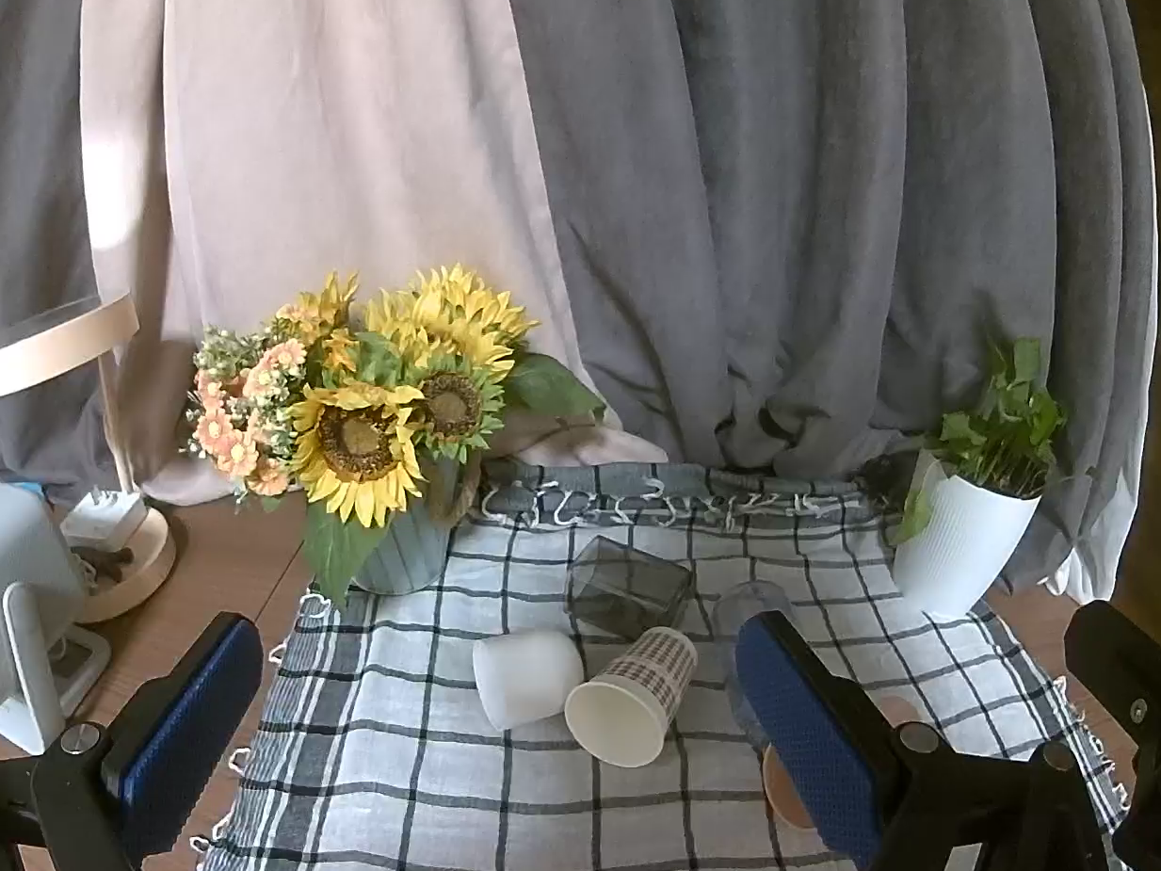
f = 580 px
Query: The white potted plant is how far from the camera?
Result: 38.8cm
Query: The wooden table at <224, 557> is how far from the camera?
Result: 55.9cm
Query: The white cup at <527, 679> is how far from the camera?
Result: 36.6cm
Query: The checked cloth is how far from the camera?
Result: 30.0cm
Query: The plaid paper cup at <630, 698> is how far from the camera?
Result: 32.9cm
Query: The lamp is how far from the camera?
Result: 49.3cm
Query: 5.3cm wide hole, the white cup at <527, 679> pass or not
Yes or no?
Result: no
Query: Taking depth into account, what's the distance between the lamp at <126, 557> and the checked cloth at <467, 847>?
Result: 43.0cm
